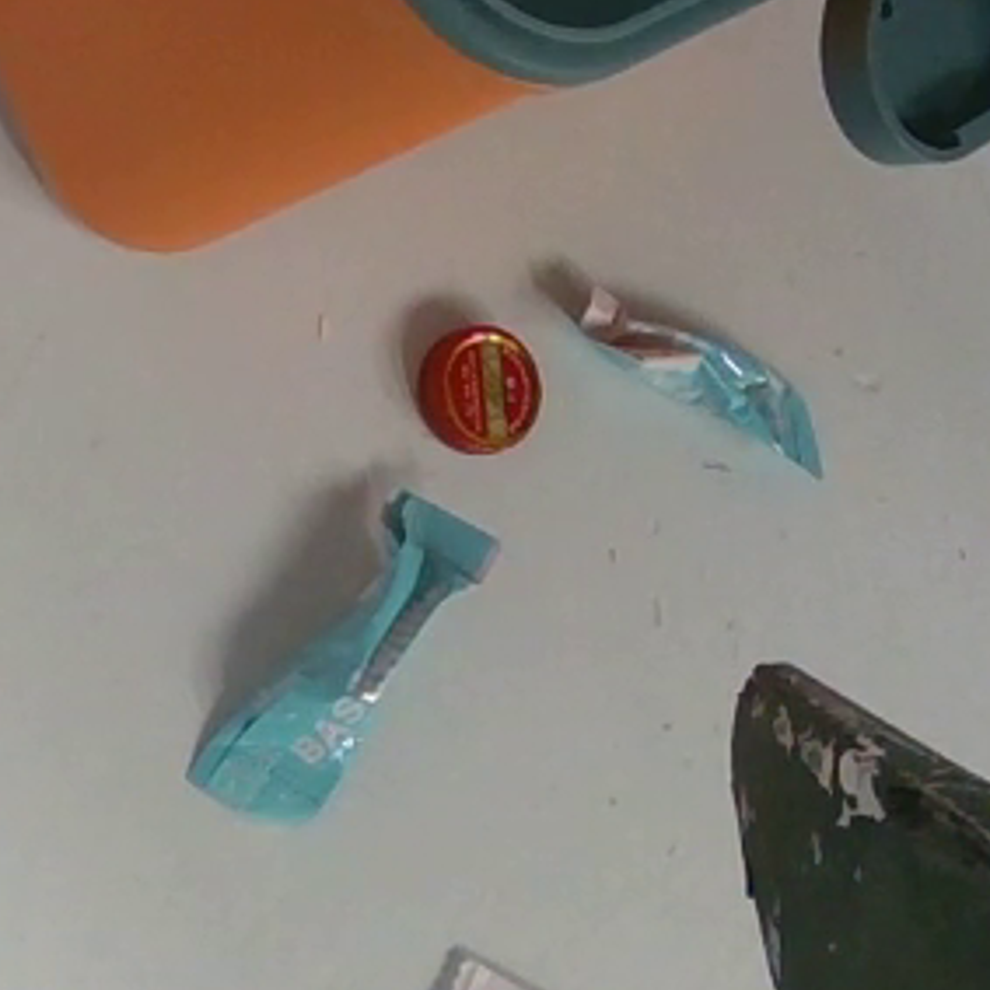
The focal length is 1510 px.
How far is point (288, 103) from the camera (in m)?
0.19
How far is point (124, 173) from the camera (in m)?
0.23
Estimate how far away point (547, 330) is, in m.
0.32
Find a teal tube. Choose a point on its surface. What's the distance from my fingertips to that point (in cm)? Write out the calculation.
Where the fingertips would meet: pixel (330, 705), depth ~ 14.9 cm
Teal tube: pixel (341, 690), depth ~ 27.7 cm
Ahead = object depth - fingertip depth = 27.7 - 14.9 = 12.8 cm
Right of the fingertips ~ 0.1 cm
Down from the fingertips ~ 1.4 cm
Total distance = sqrt(ahead**2 + right**2 + down**2) = sqrt(12.8**2 + 0.1**2 + 1.4**2) = 12.9 cm
